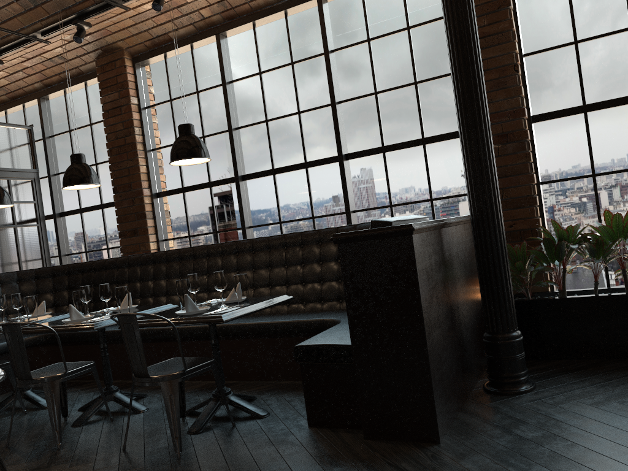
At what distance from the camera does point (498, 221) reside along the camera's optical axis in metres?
3.48

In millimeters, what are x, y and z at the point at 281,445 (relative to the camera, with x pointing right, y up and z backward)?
(-183, -1194, -3092)

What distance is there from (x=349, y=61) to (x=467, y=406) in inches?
133

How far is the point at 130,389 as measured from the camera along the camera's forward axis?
4923mm

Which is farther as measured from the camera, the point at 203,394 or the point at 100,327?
the point at 203,394

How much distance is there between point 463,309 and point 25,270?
5.02m

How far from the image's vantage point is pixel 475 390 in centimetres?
360

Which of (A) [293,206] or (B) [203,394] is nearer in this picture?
(B) [203,394]

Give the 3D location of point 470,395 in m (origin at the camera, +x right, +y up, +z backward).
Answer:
(1.01, -1.03, -3.50)

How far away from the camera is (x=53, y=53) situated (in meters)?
6.39

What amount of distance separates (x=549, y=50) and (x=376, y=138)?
1623mm

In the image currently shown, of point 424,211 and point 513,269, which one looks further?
point 424,211

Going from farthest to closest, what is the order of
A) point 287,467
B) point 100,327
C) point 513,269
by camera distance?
point 513,269 > point 100,327 > point 287,467

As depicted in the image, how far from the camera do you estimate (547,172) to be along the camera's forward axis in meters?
4.51

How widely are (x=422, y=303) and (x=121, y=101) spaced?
4.85 m

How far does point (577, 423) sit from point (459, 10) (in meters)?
2.54

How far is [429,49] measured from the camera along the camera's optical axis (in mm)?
4888

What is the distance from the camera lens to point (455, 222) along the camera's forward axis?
3.64 meters

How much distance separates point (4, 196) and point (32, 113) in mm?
3103

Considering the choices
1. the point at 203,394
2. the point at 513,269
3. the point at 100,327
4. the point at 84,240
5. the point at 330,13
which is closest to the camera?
the point at 100,327

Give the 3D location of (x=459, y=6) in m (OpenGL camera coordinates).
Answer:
(0.93, 1.46, -3.47)

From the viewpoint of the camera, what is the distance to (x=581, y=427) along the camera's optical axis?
2.79 metres

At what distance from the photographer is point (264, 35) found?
5648mm
